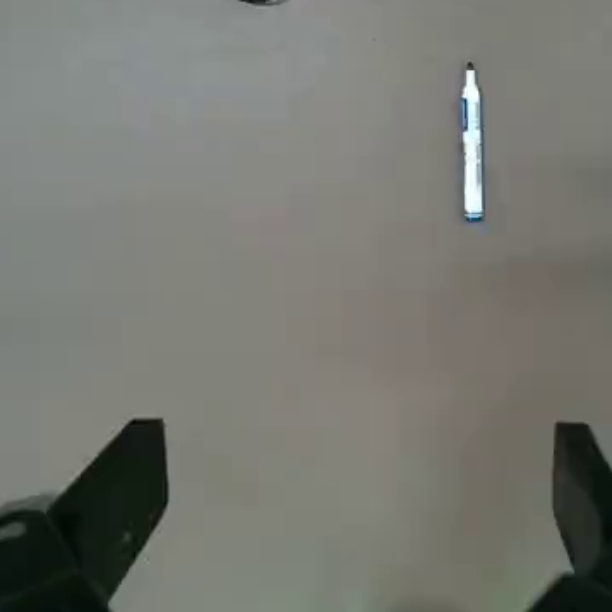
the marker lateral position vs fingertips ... right: 62mm
